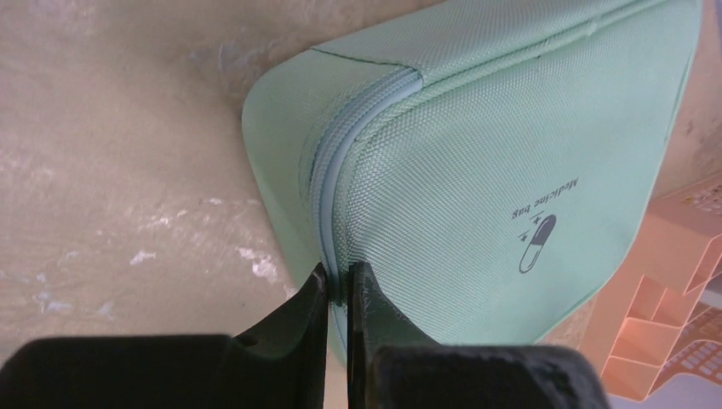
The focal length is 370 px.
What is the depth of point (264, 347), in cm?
7.0
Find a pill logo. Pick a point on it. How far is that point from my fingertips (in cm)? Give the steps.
Where the fingertips would meet: pixel (347, 270), depth ≈ 14.8 cm
Pill logo: pixel (545, 229), depth ≈ 19.5 cm
Forward = object depth − fingertip depth = 19.5 − 14.8 = 4.7 cm
Right of the fingertips ≈ 10.3 cm
Down from the fingertips ≈ -1.3 cm
Straight-line distance = √(forward² + right² + down²) = √(4.7² + 10.3² + (-1.3)²) = 11.4 cm
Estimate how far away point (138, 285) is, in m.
0.21
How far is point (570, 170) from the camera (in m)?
0.18
